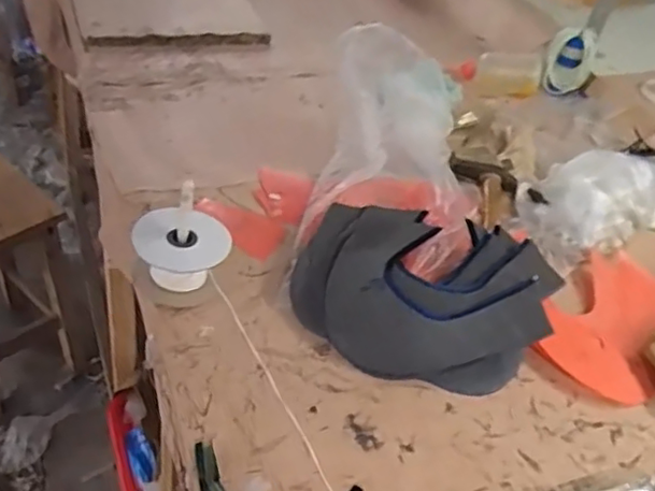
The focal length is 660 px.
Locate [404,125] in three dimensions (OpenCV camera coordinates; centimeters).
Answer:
(9.0, -14.1, 79.5)

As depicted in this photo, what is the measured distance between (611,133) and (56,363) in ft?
3.822

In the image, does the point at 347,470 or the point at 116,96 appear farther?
the point at 116,96

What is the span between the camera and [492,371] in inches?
23.85

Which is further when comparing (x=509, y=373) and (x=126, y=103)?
(x=126, y=103)

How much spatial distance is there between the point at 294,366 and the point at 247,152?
0.340 m

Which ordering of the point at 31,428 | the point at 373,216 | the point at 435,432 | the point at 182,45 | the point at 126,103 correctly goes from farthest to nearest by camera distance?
the point at 31,428
the point at 182,45
the point at 126,103
the point at 373,216
the point at 435,432

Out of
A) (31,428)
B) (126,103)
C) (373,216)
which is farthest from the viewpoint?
(31,428)

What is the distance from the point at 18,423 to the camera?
4.202 feet

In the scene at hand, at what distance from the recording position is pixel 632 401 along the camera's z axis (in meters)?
0.615

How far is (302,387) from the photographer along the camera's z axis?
1.886 ft

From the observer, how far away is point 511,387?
61.1 cm

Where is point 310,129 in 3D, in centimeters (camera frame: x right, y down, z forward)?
(-2.5, -15.9, 91.9)

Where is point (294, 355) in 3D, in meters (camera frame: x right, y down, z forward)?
(-0.031, 0.101, 0.604)

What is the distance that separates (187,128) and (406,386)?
0.454m

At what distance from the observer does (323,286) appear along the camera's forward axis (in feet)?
2.062

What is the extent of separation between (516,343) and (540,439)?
0.086 meters

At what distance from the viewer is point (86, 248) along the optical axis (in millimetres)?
1679

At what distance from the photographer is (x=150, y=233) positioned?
0.620 meters

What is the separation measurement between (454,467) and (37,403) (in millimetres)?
1095

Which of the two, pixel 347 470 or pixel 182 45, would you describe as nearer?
pixel 347 470

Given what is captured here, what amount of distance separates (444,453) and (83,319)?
3.490 feet

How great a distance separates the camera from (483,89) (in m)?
1.062
